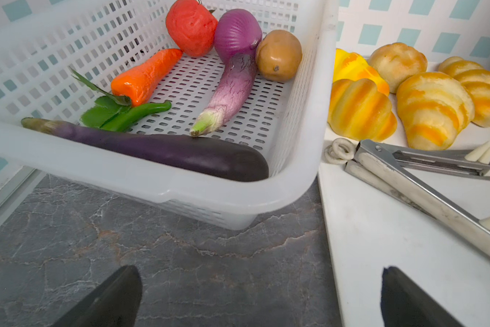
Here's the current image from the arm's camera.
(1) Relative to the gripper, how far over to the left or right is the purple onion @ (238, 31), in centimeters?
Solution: 2.2 centimeters to the left
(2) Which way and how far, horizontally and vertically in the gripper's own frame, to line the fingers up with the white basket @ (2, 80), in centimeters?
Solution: 19.8 centimeters to the left, 4.2 centimeters up
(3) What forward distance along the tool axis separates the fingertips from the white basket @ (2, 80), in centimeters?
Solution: roughly 13.2 centimeters
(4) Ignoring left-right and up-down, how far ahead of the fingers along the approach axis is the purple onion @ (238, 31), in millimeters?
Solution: roughly 286 millimeters
